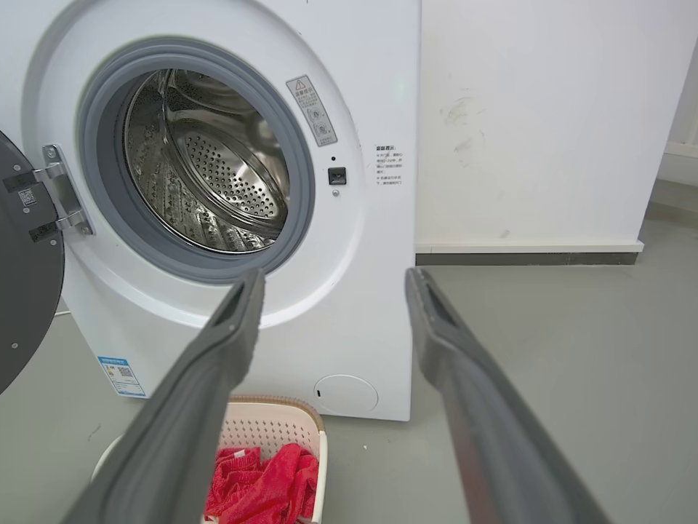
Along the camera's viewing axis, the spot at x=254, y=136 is 81.0 cm out.
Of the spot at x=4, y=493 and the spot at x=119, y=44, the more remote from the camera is the spot at x=4, y=493.
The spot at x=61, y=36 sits 40.4 cm from the camera.
